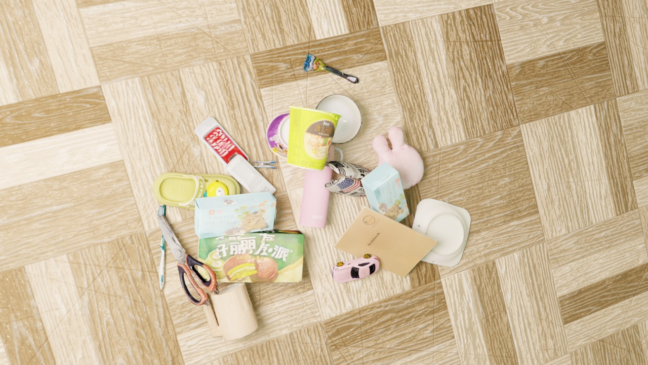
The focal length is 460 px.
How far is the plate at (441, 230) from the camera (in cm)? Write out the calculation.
Edges: (446, 202), (431, 263)
True span parallel to the image plane ≈ 16.3 cm
Span in pixels = √((446 − 431)² + (263 − 202)²) = 63 px
Distance from the camera = focal length × true span ÷ span in pixels = 460 × 16.3 ÷ 63 = 119.0 cm
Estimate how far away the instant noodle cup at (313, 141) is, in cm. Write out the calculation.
Edges: (316, 109), (306, 169)
True span parallel to the image plane ≈ 12.6 cm
Span in pixels = √((316 − 306)² + (169 − 109)²) = 61 px
Distance from the camera = focal length × true span ÷ span in pixels = 460 × 12.6 ÷ 61 = 95.0 cm
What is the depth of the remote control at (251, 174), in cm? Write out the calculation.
Edges: (233, 156), (272, 194)
True span parallel to the image plane ≈ 12.4 cm
Span in pixels = √((272 − 233)² + (194 − 156)²) = 54 px
Distance from the camera = focal length × true span ÷ span in pixels = 460 × 12.4 ÷ 54 = 105.6 cm
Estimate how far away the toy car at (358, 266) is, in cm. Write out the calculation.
Edges: (332, 275), (379, 261)
True span parallel to the image plane ≈ 12.1 cm
Span in pixels = √((379 − 332)² + (275 − 261)²) = 49 px
Distance from the camera = focal length × true span ÷ span in pixels = 460 × 12.1 ÷ 49 = 113.6 cm
